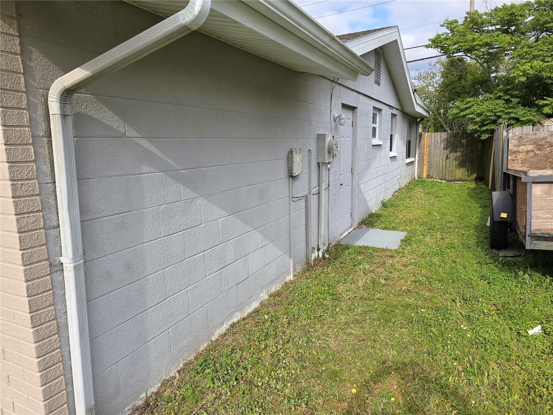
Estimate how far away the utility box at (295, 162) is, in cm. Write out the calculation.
Edges: (294, 148), (295, 176)
Actual size ~ 30.4 cm
Size in pixels = sqrt((295 - 294)**2 + (176 - 148)**2) = 28 px
Focal length ~ 370 px
Depth = focal length * actual size / size in pixels = 370 * 30.4 / 28 = 401.7 cm
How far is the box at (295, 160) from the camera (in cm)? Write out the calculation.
Edges: (294, 148), (294, 176)
Actual size ~ 30.4 cm
Size in pixels = 176 - 148 = 28 px
Depth = focal length * actual size / size in pixels = 370 * 30.4 / 28 = 401.7 cm
